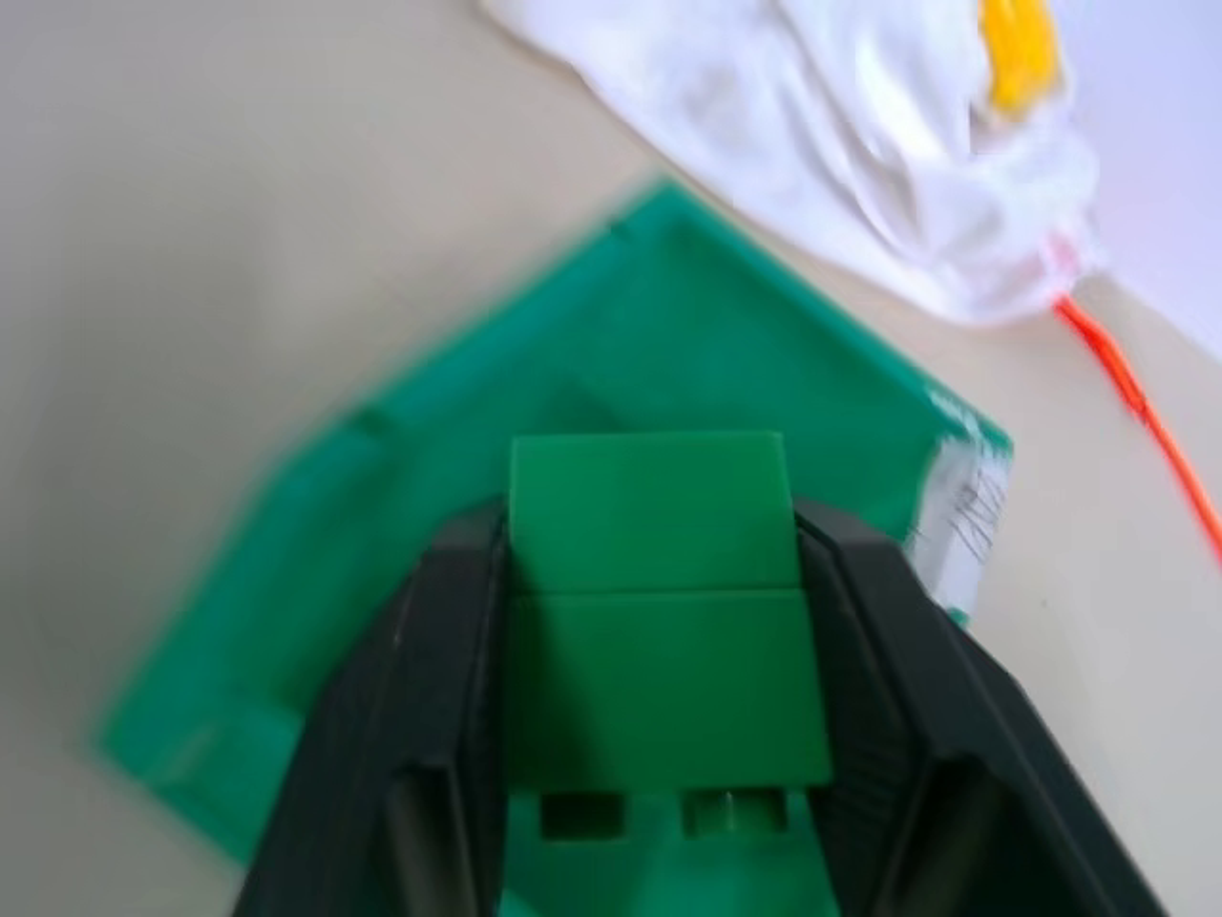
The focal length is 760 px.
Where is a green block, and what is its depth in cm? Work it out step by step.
Location: (659, 511)
Opposite edges: (510, 516), (790, 509)
Span in pixels = √((790 - 510)² + (516 - 509)²) = 280 px
Actual span ≈ 3.1 cm
Depth = focal length × actual span / span in pixels = 760 × 3.1 / 280 = 8.4 cm
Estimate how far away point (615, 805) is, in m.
0.07
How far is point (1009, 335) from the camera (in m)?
0.42
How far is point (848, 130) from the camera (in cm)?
37.3
